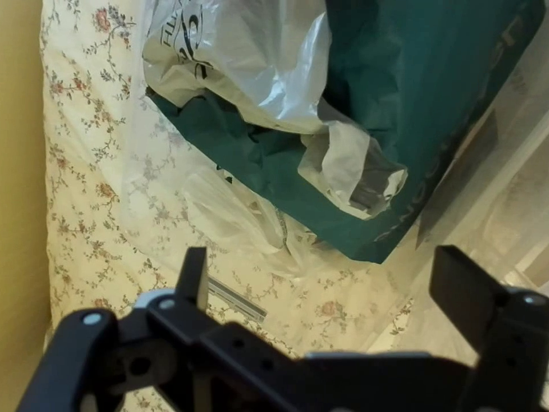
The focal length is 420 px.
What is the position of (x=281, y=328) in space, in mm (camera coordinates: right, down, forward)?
(13, 260, 892)

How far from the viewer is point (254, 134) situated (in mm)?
395

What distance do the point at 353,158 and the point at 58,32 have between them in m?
0.72

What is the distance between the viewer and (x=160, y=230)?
89.6cm

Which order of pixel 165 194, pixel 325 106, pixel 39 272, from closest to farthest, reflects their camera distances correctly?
pixel 325 106
pixel 165 194
pixel 39 272

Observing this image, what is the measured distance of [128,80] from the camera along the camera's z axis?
0.74 m

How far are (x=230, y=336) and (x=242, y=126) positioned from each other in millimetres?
321

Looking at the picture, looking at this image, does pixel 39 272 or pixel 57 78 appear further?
pixel 39 272

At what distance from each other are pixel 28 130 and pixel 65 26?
384 millimetres

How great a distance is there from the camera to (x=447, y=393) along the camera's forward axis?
8.6cm

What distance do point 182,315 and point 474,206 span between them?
0.35m

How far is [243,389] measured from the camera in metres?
0.08

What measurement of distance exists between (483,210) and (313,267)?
24.4 cm

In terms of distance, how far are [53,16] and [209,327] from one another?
835mm

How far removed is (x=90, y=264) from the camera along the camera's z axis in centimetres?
103.4

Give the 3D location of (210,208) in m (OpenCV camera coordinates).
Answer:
(-0.081, 0.003, 0.518)

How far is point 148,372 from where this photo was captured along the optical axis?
11.3cm

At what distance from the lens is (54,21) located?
2.429 feet

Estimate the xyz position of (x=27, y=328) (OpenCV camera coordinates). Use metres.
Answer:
(-0.839, 0.415, 1.363)

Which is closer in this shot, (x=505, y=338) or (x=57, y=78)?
(x=505, y=338)

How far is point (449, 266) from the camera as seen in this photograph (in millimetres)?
152

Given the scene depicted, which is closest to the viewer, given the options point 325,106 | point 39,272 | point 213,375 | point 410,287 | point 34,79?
point 213,375

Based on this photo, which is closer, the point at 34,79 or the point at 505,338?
the point at 505,338
